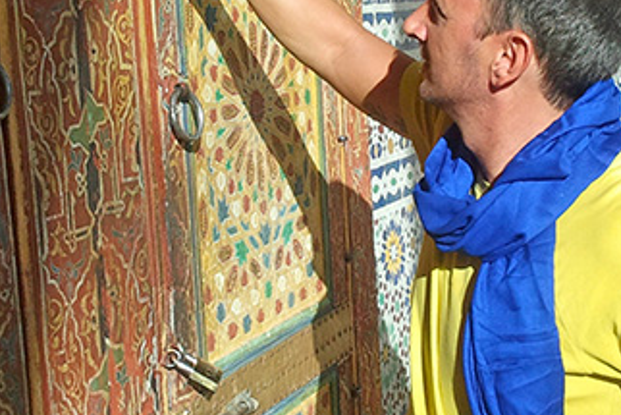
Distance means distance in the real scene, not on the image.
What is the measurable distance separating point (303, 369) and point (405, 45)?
84cm

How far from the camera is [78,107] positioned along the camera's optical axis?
4.20 ft

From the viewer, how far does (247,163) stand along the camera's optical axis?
1642 mm

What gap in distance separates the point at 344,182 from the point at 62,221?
736mm

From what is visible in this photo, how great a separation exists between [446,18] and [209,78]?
343mm

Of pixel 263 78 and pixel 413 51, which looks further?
pixel 413 51

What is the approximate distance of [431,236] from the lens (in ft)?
4.53

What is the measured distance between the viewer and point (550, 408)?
1236 mm

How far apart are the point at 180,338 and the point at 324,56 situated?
437 millimetres

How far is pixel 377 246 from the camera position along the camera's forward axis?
89.1 inches

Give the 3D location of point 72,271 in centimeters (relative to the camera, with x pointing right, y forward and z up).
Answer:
(-24, 127, -6)

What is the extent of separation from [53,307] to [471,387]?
425mm

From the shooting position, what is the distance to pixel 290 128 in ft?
5.80

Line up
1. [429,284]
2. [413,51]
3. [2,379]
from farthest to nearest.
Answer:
[413,51] → [429,284] → [2,379]

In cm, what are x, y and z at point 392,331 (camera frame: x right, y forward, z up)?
(15, 236, -23)

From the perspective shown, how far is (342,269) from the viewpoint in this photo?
1.92 metres

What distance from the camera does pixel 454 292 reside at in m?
1.37

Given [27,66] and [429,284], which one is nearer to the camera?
[27,66]

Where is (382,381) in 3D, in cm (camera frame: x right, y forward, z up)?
(13, 229, -31)

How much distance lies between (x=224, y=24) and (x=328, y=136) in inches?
13.7

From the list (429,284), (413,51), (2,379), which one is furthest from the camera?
(413,51)

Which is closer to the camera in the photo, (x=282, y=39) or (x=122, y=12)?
(x=122, y=12)

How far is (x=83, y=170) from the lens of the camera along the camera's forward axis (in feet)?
4.23
